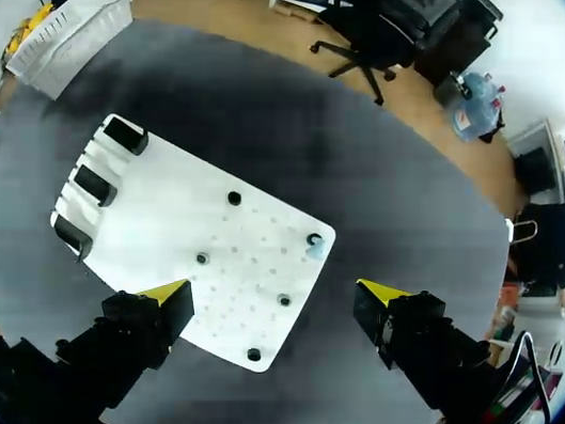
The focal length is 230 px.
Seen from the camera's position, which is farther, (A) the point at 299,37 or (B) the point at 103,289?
(A) the point at 299,37

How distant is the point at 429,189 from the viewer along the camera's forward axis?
24.9cm

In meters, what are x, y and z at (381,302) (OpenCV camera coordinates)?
(0.041, 0.038, 0.082)

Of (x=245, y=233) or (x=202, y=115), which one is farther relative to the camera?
(x=202, y=115)

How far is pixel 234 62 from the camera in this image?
0.796 feet

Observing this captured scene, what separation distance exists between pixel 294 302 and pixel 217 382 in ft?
0.388

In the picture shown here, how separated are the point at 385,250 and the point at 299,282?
0.327 ft

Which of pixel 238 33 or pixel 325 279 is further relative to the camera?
pixel 238 33

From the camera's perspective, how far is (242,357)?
0.177 m

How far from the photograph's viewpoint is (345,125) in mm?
245

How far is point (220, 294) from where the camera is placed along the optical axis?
0.186 meters

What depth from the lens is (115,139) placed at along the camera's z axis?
0.578 feet

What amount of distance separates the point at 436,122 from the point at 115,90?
1.772m

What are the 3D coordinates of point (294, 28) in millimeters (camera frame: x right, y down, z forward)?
(88, -1332, 1241)

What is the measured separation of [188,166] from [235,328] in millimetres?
158

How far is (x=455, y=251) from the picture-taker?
240 millimetres

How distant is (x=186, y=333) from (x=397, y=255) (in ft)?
0.755

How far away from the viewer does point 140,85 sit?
218 mm

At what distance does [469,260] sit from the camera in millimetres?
243

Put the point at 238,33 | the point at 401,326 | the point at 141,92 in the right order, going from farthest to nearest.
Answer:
the point at 238,33, the point at 141,92, the point at 401,326

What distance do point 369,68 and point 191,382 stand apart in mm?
1510

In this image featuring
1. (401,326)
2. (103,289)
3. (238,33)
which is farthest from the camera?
(238,33)

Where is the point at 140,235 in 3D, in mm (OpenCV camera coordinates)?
(-134, 23, 183)
